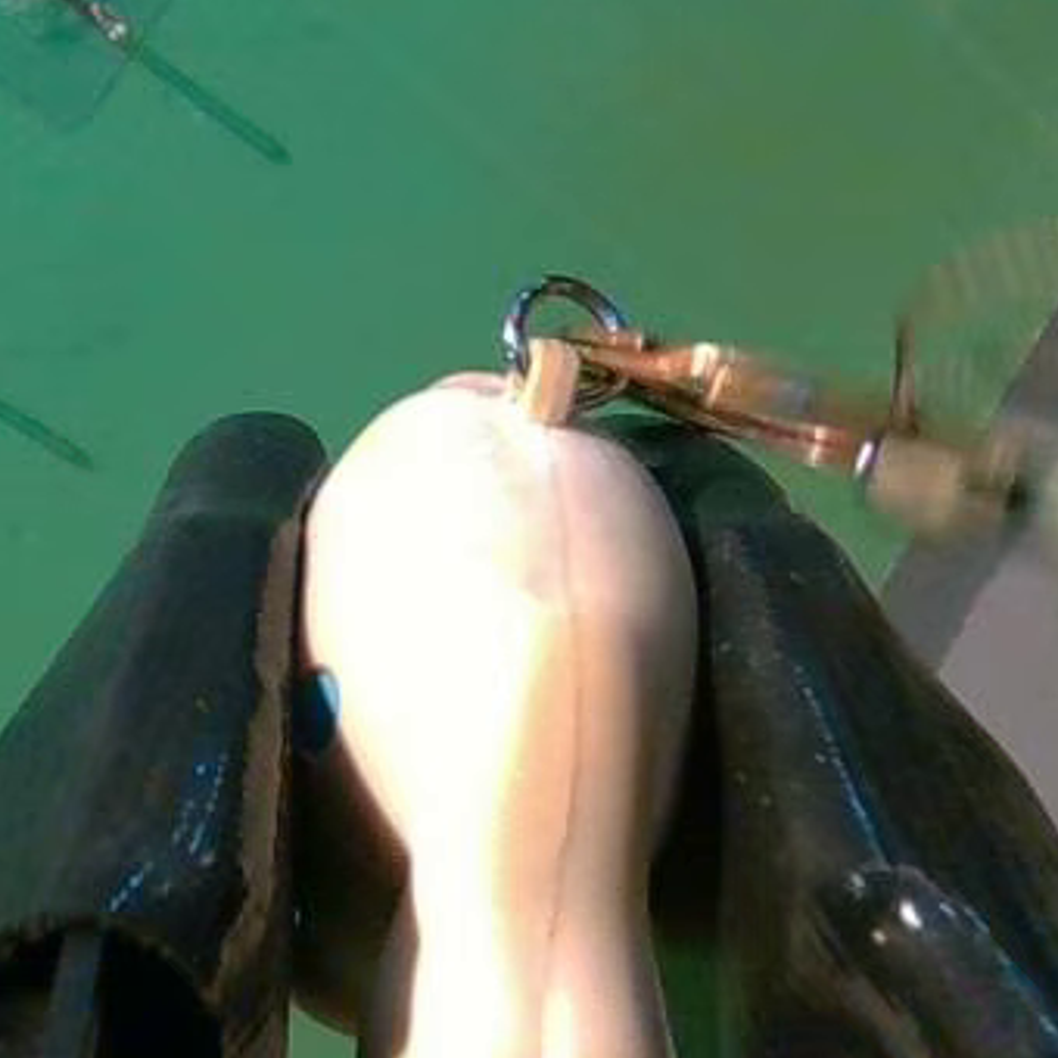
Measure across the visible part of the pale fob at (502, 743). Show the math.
Actual size ≈ 1.9 cm
Opposite edges: (328, 743), (683, 743)
Size in pixels = 683 - 328 = 355 px
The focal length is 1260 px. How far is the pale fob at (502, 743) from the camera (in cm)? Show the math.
Distance = focal length × actual size / size in pixels = 1260 × 1.9 / 355 = 6.7 cm
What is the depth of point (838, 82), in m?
0.384
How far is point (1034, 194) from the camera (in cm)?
42.0
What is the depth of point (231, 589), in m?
0.068
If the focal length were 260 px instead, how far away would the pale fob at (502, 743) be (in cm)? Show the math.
Distance = focal length × actual size / size in pixels = 260 × 1.9 / 355 = 1.4 cm
